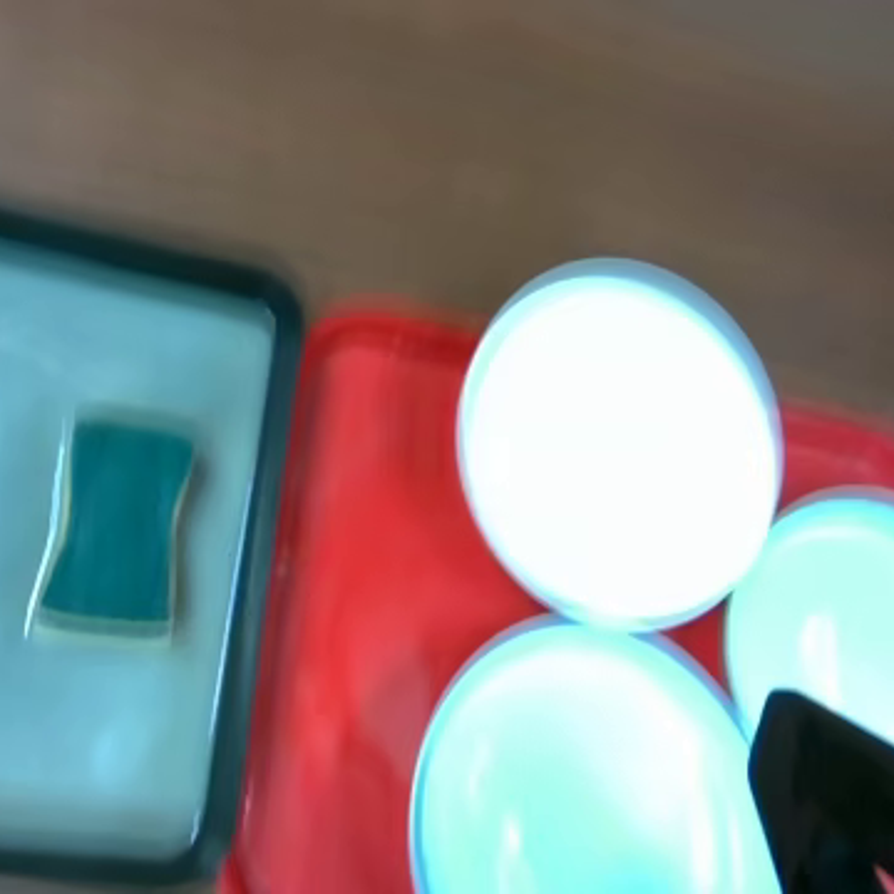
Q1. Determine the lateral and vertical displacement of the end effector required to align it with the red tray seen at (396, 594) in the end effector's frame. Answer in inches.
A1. 0.8 to the right; 6.4 down

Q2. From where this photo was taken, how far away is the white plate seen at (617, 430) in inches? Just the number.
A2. 17.5

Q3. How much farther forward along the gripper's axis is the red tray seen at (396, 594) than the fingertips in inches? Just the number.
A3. 9.9

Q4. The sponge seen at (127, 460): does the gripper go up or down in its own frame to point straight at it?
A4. down

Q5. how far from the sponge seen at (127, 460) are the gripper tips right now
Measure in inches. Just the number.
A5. 10.7

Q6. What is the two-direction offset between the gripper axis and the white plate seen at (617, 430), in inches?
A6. 5.7 to the right; 4.5 down

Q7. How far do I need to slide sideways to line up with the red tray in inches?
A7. 0.8 to the right

